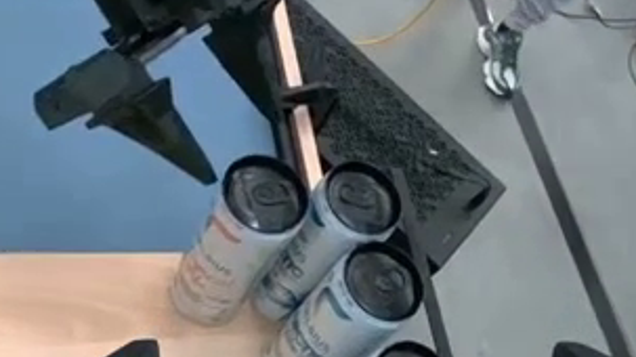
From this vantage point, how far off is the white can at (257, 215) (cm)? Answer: About 40.7 cm.
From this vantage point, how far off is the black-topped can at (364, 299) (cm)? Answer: About 40.5 cm.
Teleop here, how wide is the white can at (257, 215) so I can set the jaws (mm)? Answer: About 46 mm.
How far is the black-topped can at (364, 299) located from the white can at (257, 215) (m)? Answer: About 0.081 m.
